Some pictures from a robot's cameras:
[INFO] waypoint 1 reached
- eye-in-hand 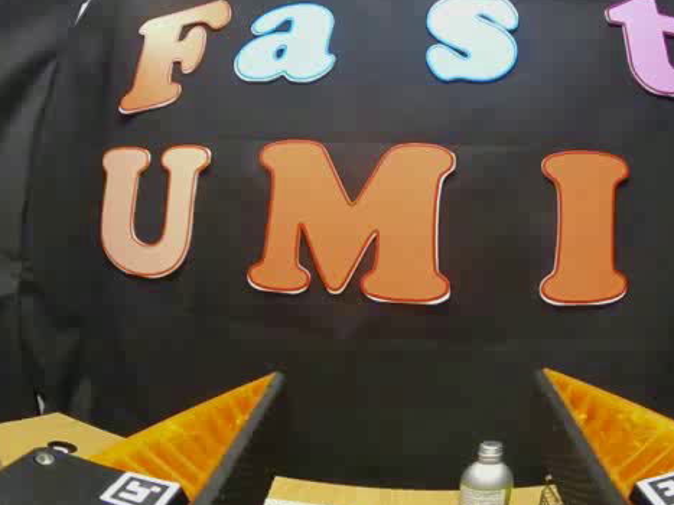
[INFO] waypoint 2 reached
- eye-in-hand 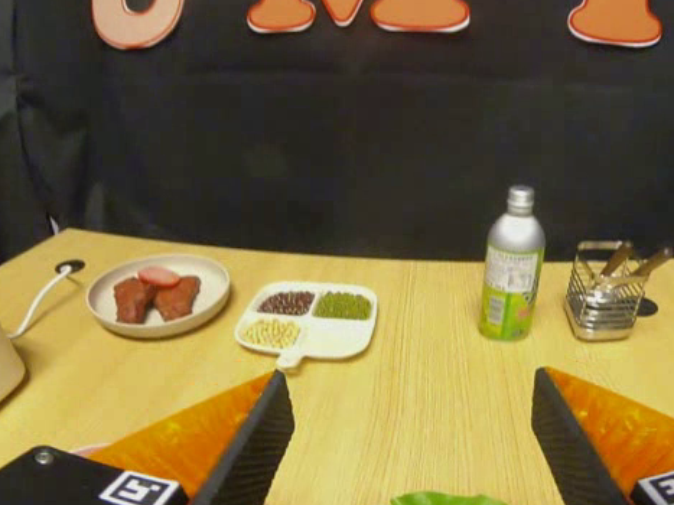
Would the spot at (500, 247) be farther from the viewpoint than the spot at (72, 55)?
No.
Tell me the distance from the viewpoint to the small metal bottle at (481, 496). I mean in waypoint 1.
The camera is 45.6 cm from the small metal bottle at (481, 496).
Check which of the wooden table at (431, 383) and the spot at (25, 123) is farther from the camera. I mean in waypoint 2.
The more distant is the spot at (25, 123).
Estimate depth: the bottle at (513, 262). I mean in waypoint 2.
45.2 cm, roughly.
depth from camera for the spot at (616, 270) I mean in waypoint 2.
The depth is 44.9 cm.
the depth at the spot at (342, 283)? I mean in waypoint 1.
It's 83.5 cm away.
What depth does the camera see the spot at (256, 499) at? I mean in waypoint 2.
I'd estimate 11.0 cm.
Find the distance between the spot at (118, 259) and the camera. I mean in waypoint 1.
The camera is 100.3 cm from the spot at (118, 259).
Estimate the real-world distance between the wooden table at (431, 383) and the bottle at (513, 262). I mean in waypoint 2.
Roughly 15.9 cm.
